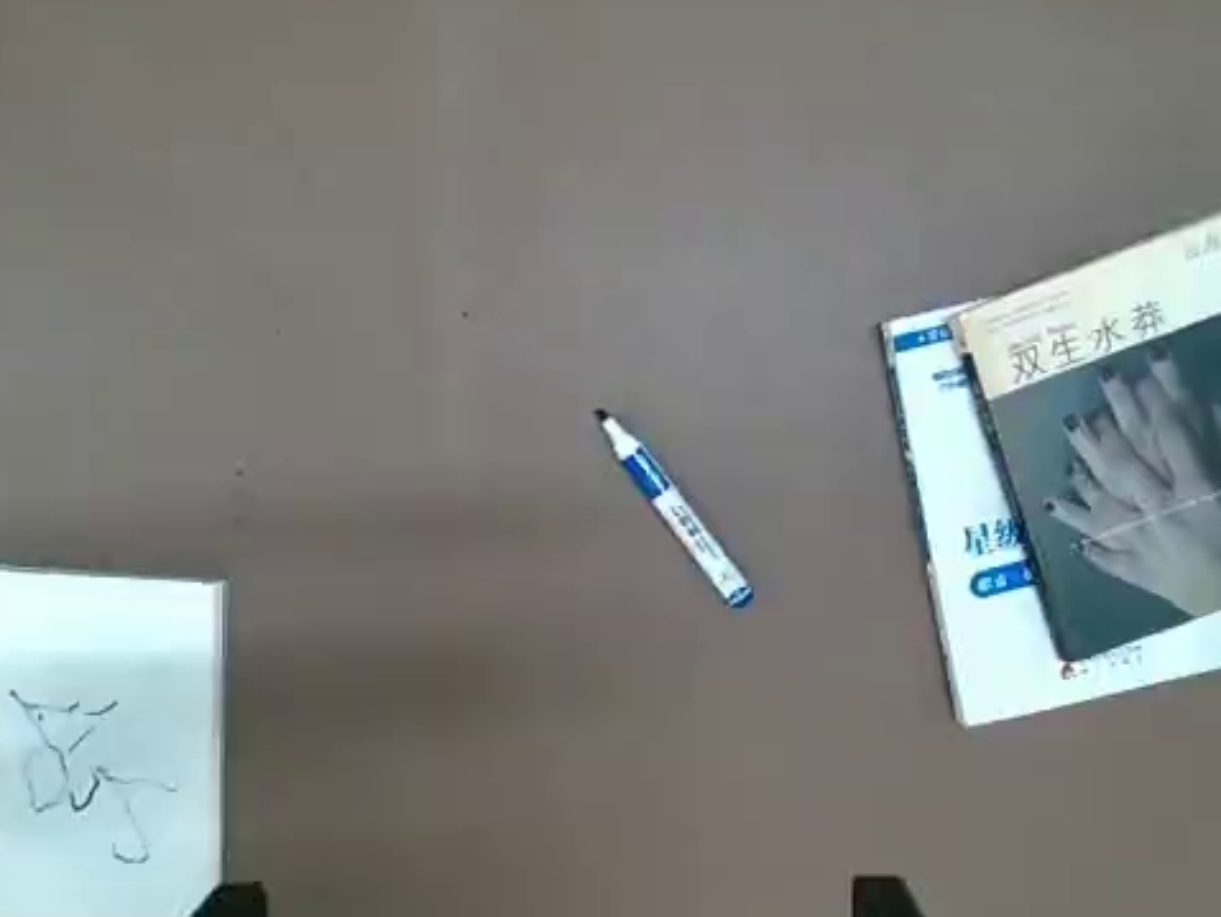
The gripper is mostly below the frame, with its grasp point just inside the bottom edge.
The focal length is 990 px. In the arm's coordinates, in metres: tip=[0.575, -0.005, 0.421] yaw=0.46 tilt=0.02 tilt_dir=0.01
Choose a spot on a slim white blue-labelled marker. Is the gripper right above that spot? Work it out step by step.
Slim white blue-labelled marker: pixel (639, 463)
Spot straight below the gripper: (596, 543)
Offset right in the image ≈ 0.024 m
Offset up in the image ≈ 0.045 m
Image right, in the arm's axes = (cos(yaw), sin(yaw)) = (cos(0.46), sin(0.46)) = (0.896, 0.444)
Image up, in the arm's axes = (-sin(yaw), cos(yaw)) = (-0.444, 0.896)
Move = offset right × image right + offset up × image up = 0.024 × (0.896, 0.444) + 0.045 × (-0.444, 0.896) = (0.002, 0.051) m
New position = tip + move = (0.575, -0.005) + (0.002, 0.051) = (0.577, 0.046) m
Distance to move = √(0.002² + 0.051²) = 0.051 m
Lined up (within 0.02 m)? 0.051 ≥ 0.02, so no
